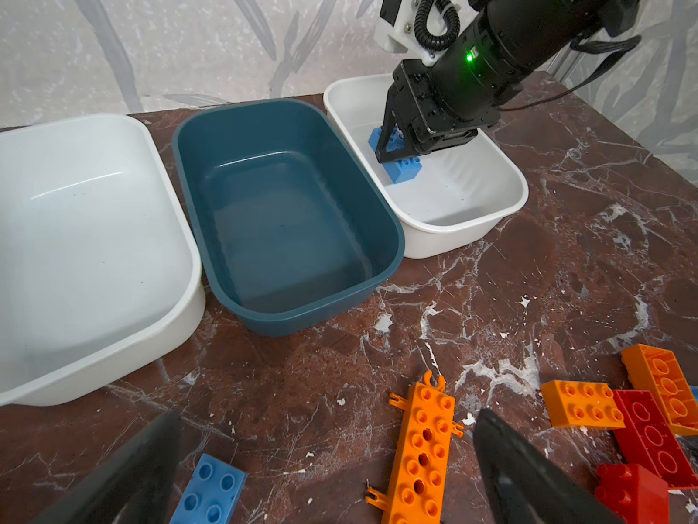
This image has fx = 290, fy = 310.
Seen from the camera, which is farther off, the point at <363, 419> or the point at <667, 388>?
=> The point at <667, 388>.
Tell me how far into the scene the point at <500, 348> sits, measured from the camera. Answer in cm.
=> 29.1 cm.
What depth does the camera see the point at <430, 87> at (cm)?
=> 26.0 cm.
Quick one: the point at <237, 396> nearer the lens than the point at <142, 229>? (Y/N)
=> Y.
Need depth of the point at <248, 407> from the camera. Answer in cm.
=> 22.6 cm.
